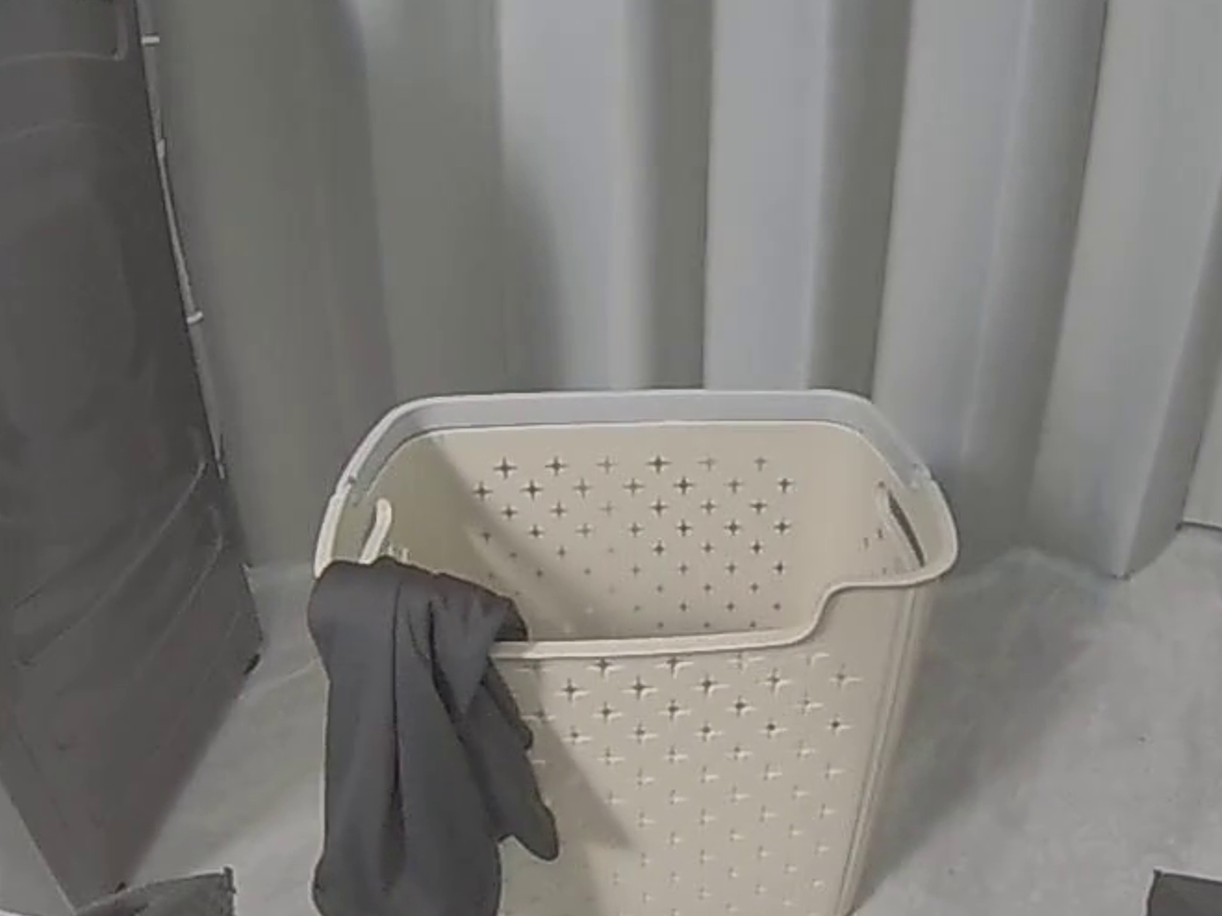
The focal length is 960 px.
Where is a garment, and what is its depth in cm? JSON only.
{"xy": [410, 759], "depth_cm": 48.1}
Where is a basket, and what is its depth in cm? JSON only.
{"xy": [705, 653], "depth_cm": 53.4}
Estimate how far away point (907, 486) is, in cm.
63.5
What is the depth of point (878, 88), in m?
0.879
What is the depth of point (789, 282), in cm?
92.9
